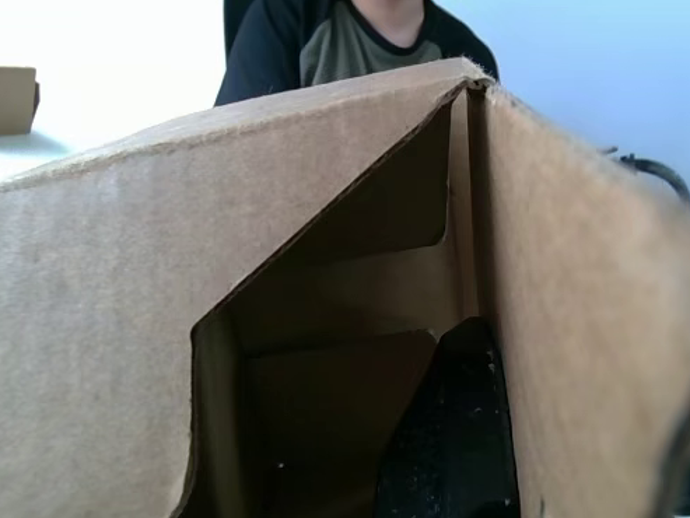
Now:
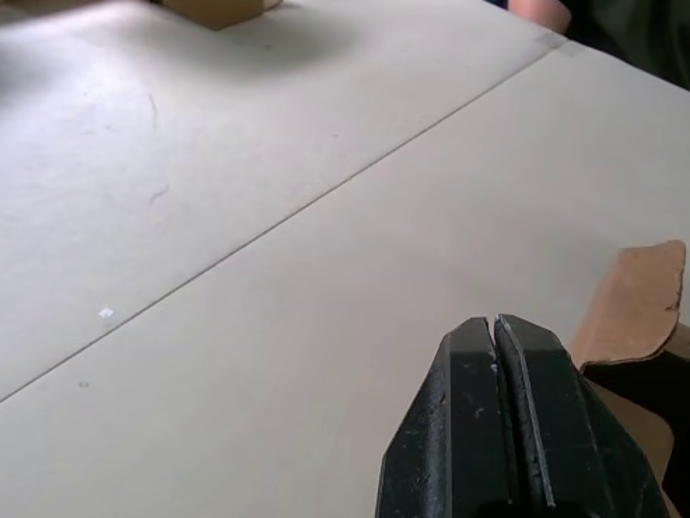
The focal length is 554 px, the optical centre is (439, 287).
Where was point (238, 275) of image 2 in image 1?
out of view
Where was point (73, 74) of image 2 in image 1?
out of view
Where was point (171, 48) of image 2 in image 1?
out of view
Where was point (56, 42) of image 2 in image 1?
out of view
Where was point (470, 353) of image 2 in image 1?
on the gripper
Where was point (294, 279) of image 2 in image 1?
out of view
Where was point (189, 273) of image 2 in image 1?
out of view
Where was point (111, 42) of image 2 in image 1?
out of view
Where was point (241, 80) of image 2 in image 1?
out of view
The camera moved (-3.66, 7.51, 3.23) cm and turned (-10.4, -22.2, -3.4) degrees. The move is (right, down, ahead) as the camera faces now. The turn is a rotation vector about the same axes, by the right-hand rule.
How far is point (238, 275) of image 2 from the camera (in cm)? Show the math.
Same point in image 1: out of view, so can't triangulate
Depth by eye: about 25.3 cm
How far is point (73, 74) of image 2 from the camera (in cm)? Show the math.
Same point in image 1: out of view, so can't triangulate
Depth by eye: about 33.9 cm
